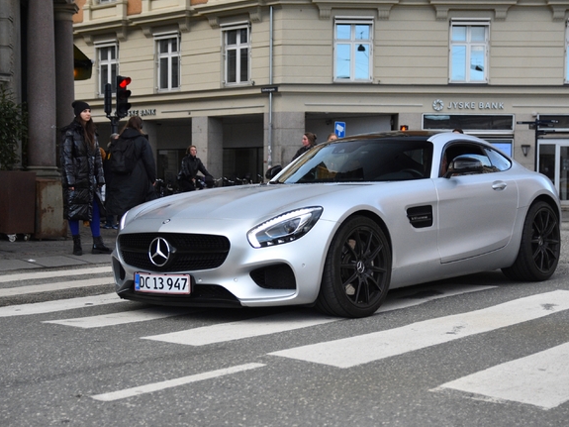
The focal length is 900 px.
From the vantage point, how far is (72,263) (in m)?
10.1

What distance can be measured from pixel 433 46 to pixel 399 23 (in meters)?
1.34

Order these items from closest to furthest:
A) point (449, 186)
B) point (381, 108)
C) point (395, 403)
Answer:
point (395, 403) < point (449, 186) < point (381, 108)

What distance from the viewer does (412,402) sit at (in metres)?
3.85

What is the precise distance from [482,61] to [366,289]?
80.3ft

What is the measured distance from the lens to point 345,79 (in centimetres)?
2939

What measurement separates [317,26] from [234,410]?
87.2 ft

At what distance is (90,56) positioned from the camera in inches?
1379

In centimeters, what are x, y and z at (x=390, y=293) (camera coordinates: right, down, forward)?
(86, 65, 728)

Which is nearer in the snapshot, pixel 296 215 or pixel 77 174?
pixel 296 215

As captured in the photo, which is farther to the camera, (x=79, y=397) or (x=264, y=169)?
(x=264, y=169)

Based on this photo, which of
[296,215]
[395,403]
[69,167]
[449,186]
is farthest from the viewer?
[69,167]

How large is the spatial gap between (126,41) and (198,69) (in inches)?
155

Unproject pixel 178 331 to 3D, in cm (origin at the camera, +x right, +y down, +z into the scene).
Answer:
(-65, 73, 557)

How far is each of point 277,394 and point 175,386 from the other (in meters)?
0.48

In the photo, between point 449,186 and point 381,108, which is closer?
point 449,186

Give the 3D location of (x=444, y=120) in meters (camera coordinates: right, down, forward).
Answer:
(5.22, -3.03, 29.34)

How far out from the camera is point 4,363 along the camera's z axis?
4649mm

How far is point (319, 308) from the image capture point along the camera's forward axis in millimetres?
5989

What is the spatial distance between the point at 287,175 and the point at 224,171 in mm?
25307

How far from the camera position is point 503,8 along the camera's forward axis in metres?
29.0

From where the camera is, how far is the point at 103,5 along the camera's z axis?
34.3m

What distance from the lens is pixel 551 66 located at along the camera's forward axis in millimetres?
29178
